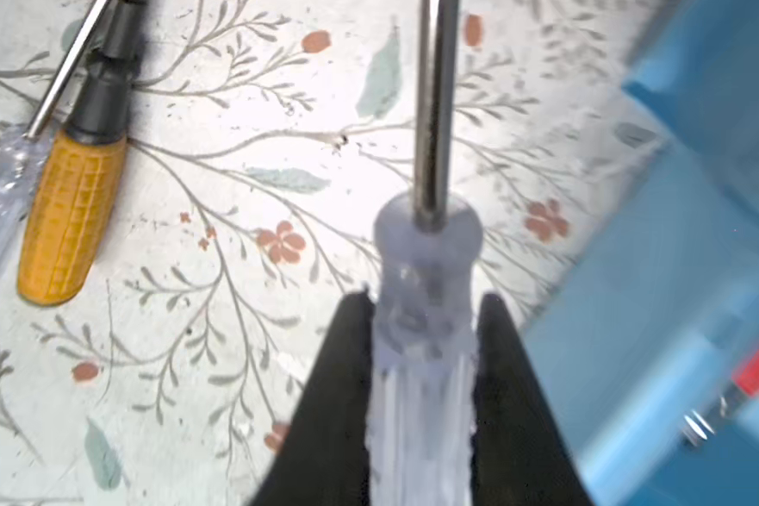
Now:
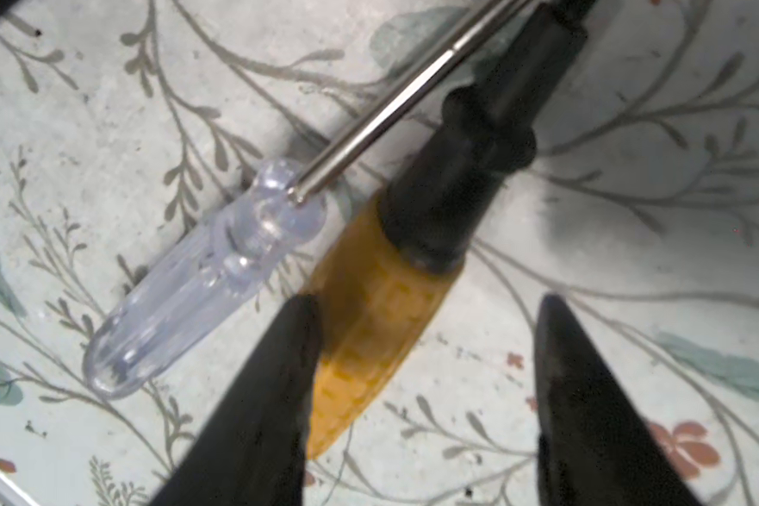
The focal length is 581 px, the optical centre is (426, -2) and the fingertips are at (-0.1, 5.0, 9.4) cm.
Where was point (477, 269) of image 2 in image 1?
[146, 161]
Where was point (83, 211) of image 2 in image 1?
out of view
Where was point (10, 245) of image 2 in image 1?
out of view
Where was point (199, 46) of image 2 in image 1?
out of view
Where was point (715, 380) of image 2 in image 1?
[283, 188]
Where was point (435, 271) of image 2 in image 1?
[96, 144]
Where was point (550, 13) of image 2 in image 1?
out of view
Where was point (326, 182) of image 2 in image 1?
[43, 123]
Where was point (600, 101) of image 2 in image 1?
[176, 42]
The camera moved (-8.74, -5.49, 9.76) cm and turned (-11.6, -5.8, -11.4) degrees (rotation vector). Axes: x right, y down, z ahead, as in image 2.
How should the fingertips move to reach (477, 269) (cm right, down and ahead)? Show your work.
Match in image 1: (146, 161)
Lens distortion: small
With the camera's turn undone = (146, 161) rotated by (11.6, 5.8, 11.4) degrees = (208, -13)
Disparity in y = -13 - 269 = -282 px
Pixels from centre = -13 - (-2) = -11 px
Depth = (focal length · move down - pixels from centre · move ahead) / disparity = (581 · (-5.49) - (-11) · 9.76) / (-282) = (-3189.69 - (-107.36)) / (-282) = -3082.33 / (-282) = 10.9 cm
Right of the camera ≈ 1.0 cm
Down from the camera ≈ 4.8 cm
From the fingertips = (right, down, depth) - fingertips = (1.0, 4.8, 10.9) - (-0.1, 5.0, 9.4) = (1.1, -0.2, 1.5) cm
Would the fingertips close on that exact spot? maybe
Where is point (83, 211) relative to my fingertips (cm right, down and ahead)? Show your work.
Match in image 1: out of view, so can't triangulate
Depth by eye ≈ 13.3 cm
Right of the camera ≈ -7.9 cm
Down from the camera ≈ 4.6 cm
From the fingertips = (right, down, depth) - fingertips = (-7.9, 4.6, 13.3) - (-0.1, 5.0, 9.4) = (-7.8, -0.4, 3.9) cm
Would the fingertips close on that exact spot? no
